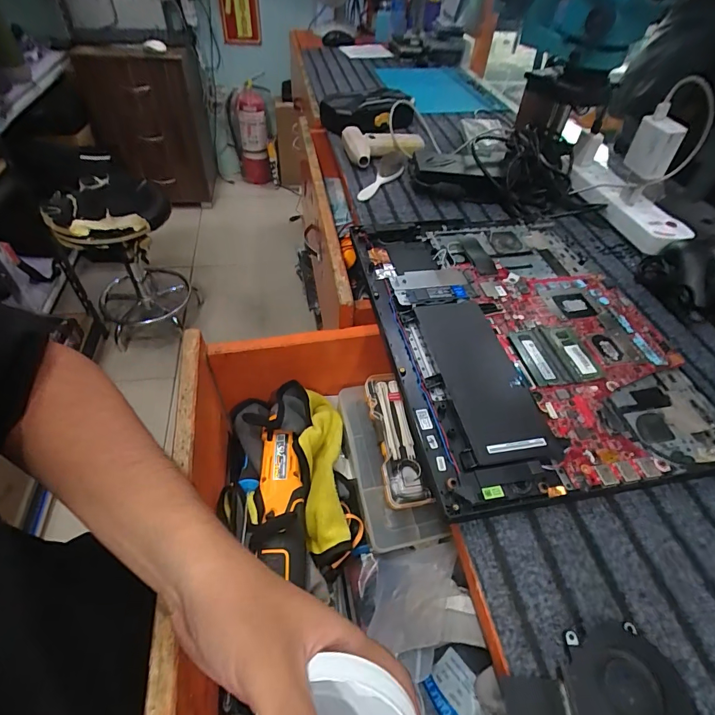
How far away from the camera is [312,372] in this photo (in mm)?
500

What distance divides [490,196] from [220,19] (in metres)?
2.053

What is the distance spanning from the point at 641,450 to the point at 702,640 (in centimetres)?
13.1

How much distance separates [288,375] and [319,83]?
1.086 meters

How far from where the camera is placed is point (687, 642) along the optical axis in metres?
0.263

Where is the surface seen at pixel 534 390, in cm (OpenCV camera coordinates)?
(16.2, 3.0, 37.2)

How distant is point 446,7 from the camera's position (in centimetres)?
111.9

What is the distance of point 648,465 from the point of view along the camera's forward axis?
1.082 ft

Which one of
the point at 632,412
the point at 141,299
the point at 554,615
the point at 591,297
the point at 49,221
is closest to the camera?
the point at 554,615

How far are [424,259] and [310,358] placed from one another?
0.625ft

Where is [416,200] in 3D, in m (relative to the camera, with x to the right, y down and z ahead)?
(0.093, -0.247, 0.643)

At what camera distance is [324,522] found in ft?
1.334

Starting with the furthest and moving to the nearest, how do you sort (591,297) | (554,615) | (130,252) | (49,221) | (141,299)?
(141,299)
(130,252)
(49,221)
(591,297)
(554,615)

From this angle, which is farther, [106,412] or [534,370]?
[534,370]

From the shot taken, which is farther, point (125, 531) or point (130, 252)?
point (130, 252)

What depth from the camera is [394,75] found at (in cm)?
117.1

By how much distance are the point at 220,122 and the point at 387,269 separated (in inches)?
87.54

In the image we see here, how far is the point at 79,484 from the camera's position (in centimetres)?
25.6

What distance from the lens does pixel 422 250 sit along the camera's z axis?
53.2 centimetres

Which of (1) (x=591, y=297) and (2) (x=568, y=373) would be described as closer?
(2) (x=568, y=373)

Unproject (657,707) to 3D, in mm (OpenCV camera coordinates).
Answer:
(174, 203, 234)

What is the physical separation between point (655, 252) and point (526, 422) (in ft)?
1.272

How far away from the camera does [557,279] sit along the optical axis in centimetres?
49.3
